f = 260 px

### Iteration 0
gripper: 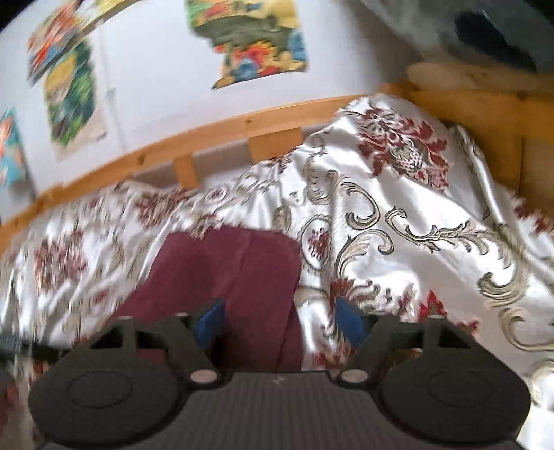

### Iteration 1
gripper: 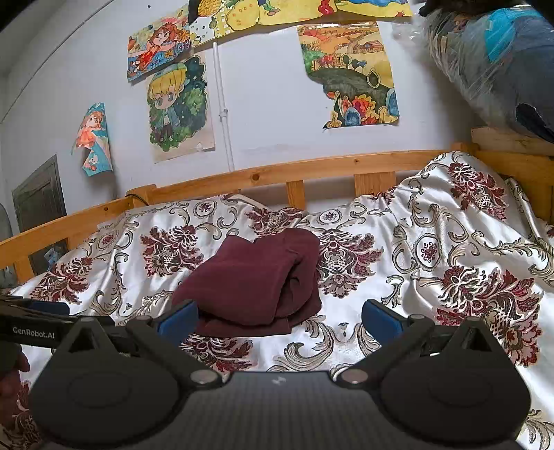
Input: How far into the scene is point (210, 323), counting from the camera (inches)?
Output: 13.8 inches
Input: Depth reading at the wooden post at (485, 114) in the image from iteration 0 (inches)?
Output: 9.4 inches
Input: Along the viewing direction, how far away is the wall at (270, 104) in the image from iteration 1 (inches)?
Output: 28.2 inches
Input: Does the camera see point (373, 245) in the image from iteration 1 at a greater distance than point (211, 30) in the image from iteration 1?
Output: no
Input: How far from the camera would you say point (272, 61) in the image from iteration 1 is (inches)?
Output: 26.2 inches
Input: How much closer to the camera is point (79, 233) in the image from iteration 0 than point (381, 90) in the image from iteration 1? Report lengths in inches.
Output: 6.6 inches
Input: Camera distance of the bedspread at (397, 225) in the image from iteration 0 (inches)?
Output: 10.4 inches
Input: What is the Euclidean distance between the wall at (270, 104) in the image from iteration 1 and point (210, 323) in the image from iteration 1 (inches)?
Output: 25.9 inches
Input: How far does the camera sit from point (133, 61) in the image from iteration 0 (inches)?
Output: 19.2 inches
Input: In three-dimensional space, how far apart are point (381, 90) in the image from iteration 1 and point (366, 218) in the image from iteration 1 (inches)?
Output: 16.6 inches
